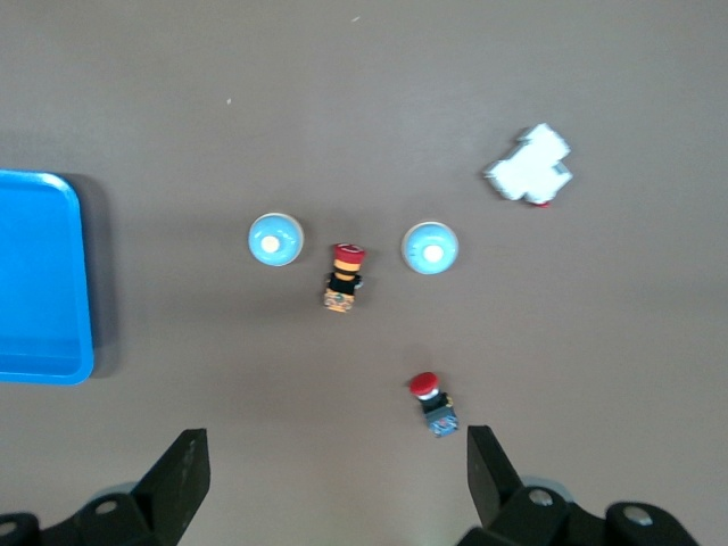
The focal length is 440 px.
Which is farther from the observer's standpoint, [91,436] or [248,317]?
[91,436]

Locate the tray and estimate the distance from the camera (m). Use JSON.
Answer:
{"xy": [40, 279], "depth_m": 0.549}

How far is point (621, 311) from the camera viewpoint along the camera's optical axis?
1.801ft

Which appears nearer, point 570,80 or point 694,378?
point 570,80

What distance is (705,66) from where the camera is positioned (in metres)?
0.481

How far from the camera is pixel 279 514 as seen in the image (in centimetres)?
62.9

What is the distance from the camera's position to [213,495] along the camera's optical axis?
62.3cm

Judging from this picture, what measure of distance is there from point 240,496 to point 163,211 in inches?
16.13

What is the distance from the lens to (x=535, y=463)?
1.975ft

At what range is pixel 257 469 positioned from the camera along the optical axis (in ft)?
2.007

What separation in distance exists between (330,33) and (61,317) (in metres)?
0.483

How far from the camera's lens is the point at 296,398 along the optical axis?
0.585 m

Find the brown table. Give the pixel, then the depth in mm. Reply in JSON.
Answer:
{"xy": [455, 91], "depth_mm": 493}

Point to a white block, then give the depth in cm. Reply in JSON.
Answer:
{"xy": [530, 166], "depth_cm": 47.9}

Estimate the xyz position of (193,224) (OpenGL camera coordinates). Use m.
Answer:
(-0.209, 0.061, -0.533)

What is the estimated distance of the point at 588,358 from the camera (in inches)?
22.24

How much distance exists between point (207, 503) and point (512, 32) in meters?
0.724

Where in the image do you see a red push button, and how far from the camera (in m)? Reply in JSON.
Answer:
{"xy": [431, 405], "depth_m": 0.558}

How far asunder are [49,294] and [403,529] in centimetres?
57.6

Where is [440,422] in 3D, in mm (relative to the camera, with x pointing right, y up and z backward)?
(95, -188, -560)
